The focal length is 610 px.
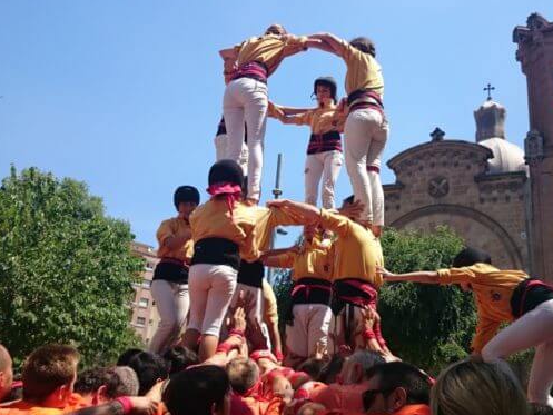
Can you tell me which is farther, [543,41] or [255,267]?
[543,41]

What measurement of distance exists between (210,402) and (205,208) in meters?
3.74

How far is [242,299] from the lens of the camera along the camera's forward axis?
24.4 ft

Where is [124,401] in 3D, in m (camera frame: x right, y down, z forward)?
(-0.91, 1.16, 3.71)

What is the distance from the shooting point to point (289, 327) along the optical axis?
26.0 ft

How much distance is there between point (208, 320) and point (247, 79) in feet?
12.2

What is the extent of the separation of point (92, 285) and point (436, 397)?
22.9 meters

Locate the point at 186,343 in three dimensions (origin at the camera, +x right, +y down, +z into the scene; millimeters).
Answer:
(-987, 1493, 6763)

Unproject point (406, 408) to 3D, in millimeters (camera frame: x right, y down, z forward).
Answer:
(707, 1094, 3278)

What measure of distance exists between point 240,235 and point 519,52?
128 feet

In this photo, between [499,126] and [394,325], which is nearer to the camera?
[394,325]

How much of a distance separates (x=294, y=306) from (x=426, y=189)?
32.2 meters

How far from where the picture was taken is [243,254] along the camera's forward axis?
7.11 metres

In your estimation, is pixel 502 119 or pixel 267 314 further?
pixel 502 119

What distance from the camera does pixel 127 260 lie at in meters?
30.5

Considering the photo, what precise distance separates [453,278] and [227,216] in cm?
264

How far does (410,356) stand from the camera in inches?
1055

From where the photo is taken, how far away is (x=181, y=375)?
3.41m

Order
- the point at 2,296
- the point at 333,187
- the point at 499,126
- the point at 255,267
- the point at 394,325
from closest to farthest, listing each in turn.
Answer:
the point at 255,267 < the point at 333,187 < the point at 2,296 < the point at 394,325 < the point at 499,126

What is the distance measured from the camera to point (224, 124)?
10.0m

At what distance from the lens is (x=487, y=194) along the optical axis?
37.3 meters

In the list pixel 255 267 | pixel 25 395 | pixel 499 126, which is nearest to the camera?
pixel 25 395

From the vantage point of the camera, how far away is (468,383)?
243cm
